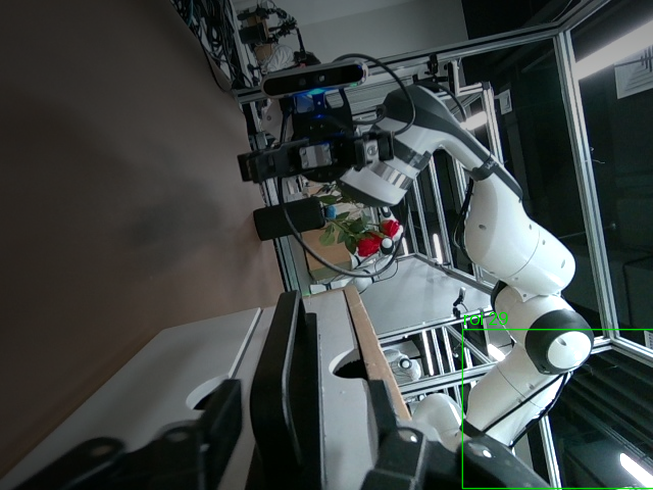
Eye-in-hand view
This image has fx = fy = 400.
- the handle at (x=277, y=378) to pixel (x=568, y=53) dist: 167 cm.
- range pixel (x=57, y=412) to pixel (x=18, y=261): 10 cm.
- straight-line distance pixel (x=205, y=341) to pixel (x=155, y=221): 21 cm.
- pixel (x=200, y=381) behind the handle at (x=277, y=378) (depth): 11 cm.
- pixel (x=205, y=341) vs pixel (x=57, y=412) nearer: Pixel (x=57, y=412).
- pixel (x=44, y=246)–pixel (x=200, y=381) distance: 15 cm.
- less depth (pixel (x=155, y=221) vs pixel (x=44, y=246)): Pixel (x=44, y=246).
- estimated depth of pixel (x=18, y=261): 25 cm.
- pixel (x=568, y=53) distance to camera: 138 cm.
